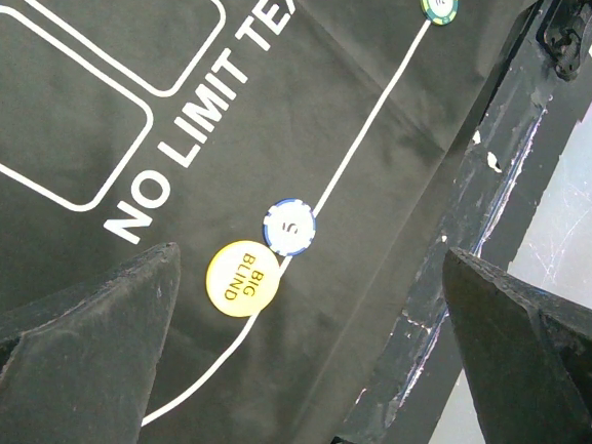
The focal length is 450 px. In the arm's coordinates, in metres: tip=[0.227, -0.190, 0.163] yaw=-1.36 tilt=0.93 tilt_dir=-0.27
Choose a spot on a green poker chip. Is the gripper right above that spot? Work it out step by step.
Green poker chip: pixel (440, 2)
Spot straight below the gripper: (188, 213)
Gap right in the image: about 0.206 m
Gap up in the image: about 0.161 m
Image right, in the arm's axes = (cos(yaw), sin(yaw)) = (cos(-1.36), sin(-1.36)) = (0.209, -0.978)
Image up, in the arm's axes = (-sin(yaw), cos(yaw)) = (0.978, 0.209)
Move = gap right * image right + gap up * image up = 0.206 * (0.209, -0.978) + 0.161 * (0.978, 0.209) = (0.201, -0.168) m
Goal = tip + move = (0.227, -0.190) + (0.201, -0.168) = (0.428, -0.358) m
Distance to move = sqrt(0.201^2 + (-0.168)^2) = 0.262 m
Lined up (within 0.02 m)? 0.262 >= 0.02, so no
